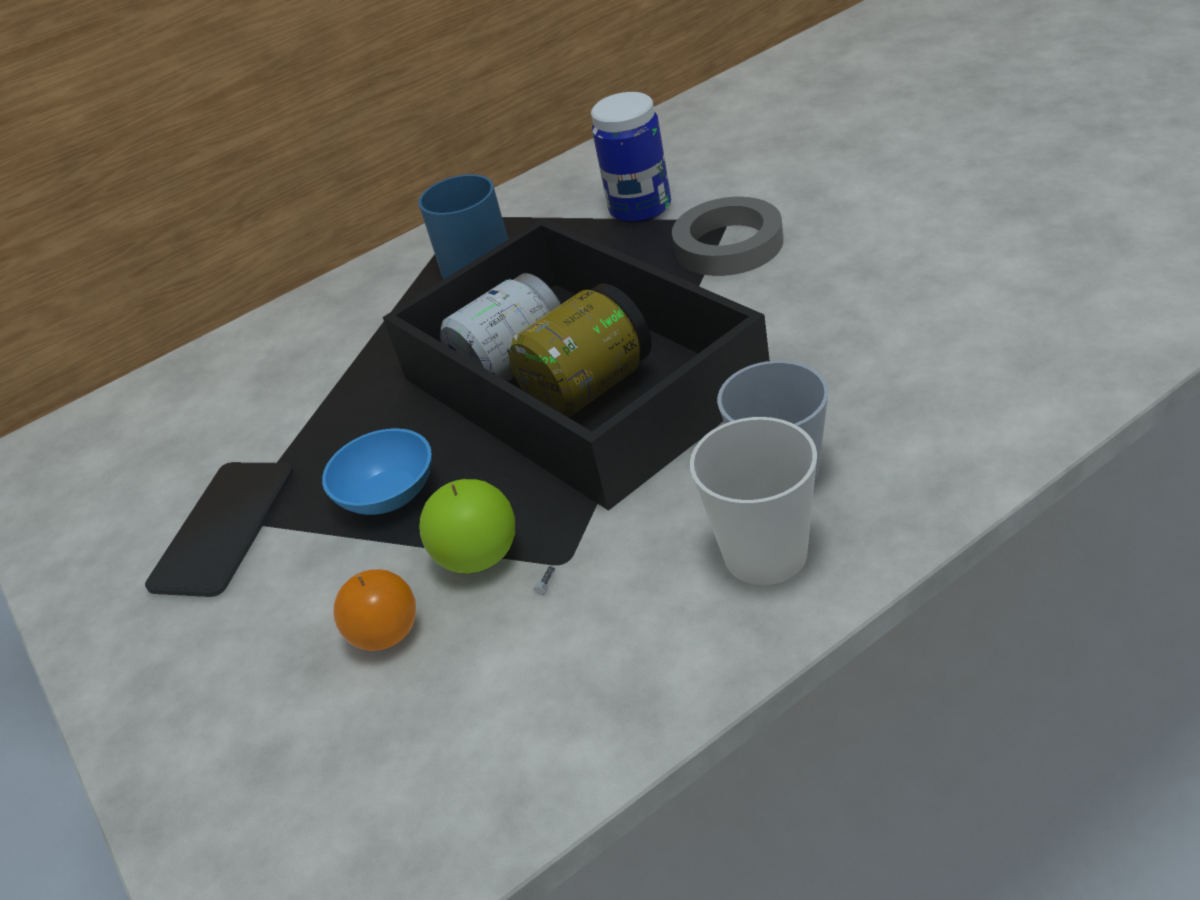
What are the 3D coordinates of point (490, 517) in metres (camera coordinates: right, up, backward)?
(-0.083, -0.051, -0.884)

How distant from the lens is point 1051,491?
2.917ft

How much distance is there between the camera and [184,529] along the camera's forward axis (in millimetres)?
1017

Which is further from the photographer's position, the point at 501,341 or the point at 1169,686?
the point at 1169,686

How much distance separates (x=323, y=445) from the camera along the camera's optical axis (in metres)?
1.084

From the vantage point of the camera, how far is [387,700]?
0.844 meters

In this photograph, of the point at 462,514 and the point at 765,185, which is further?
the point at 765,185

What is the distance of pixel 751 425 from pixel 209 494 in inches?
19.94

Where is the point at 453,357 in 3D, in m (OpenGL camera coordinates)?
(-0.129, 0.081, -1.019)

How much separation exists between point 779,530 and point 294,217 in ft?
2.998

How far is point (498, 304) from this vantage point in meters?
1.058

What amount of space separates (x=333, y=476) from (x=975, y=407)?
0.547 m

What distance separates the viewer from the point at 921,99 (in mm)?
1372

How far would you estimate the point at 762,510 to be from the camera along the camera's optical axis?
2.595 ft

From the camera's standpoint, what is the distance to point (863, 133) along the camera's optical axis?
1.337 metres

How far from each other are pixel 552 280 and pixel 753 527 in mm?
486

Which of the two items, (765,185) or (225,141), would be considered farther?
(225,141)
